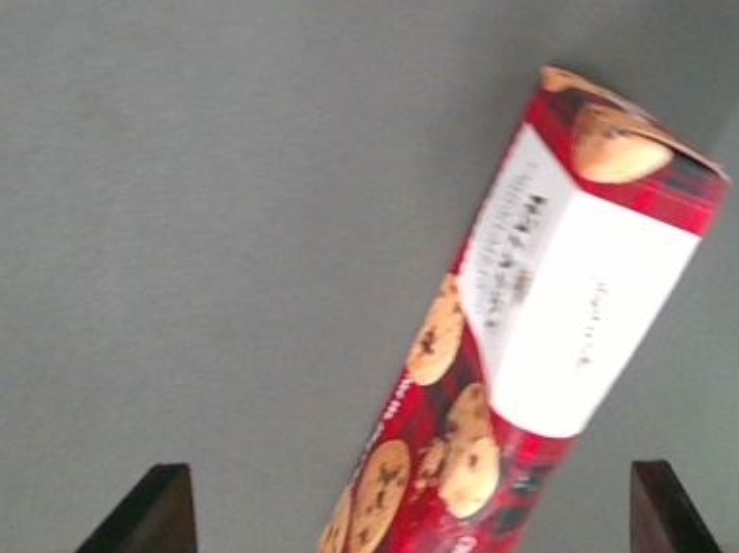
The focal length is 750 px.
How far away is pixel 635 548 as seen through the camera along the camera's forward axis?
142mm

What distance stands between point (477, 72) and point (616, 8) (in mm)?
56

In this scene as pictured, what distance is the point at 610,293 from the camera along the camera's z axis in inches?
8.26

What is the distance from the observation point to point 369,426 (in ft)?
1.13

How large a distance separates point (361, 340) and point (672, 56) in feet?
0.56

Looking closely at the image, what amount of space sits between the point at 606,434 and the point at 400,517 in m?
0.12

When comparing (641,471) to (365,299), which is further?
(365,299)

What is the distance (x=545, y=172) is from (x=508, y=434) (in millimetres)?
83

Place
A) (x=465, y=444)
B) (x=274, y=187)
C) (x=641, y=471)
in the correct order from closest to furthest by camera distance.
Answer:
1. (x=641, y=471)
2. (x=465, y=444)
3. (x=274, y=187)

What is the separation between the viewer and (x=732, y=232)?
0.30 m

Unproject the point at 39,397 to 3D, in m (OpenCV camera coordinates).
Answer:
(-0.140, 0.051, 0.343)

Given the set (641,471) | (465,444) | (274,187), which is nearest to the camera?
(641,471)

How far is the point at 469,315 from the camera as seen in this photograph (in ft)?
0.87

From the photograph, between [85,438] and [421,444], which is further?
[85,438]

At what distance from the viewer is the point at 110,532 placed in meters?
0.13

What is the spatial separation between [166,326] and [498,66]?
174 millimetres

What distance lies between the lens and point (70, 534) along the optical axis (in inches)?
14.80

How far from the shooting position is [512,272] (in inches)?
9.34

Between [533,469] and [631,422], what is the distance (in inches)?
4.99

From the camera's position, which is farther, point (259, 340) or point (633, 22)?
point (259, 340)

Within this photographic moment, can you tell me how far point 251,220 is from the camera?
0.30 m

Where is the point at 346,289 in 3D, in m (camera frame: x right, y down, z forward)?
(-0.009, 0.005, 0.315)

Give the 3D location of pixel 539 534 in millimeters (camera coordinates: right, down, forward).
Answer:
(84, 127, 369)
